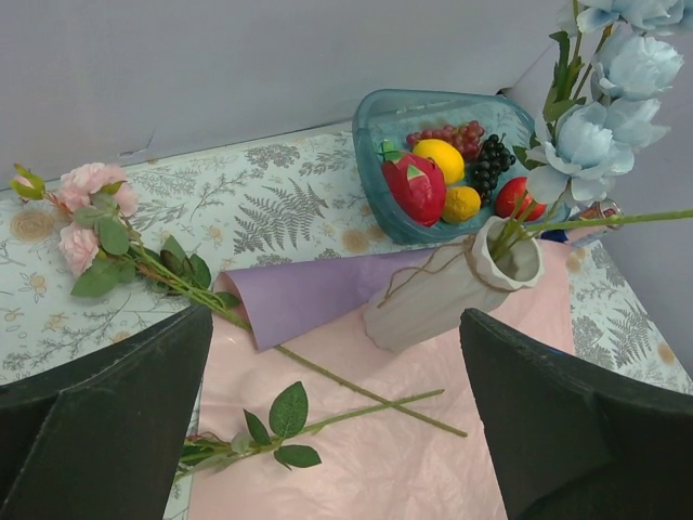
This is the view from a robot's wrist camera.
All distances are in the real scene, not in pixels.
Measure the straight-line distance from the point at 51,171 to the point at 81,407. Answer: 519 mm
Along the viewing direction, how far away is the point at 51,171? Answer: 487 mm
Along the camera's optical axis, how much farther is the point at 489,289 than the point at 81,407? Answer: 307 mm
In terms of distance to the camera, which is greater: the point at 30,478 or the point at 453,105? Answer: The point at 453,105
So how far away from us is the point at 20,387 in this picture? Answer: 76 mm
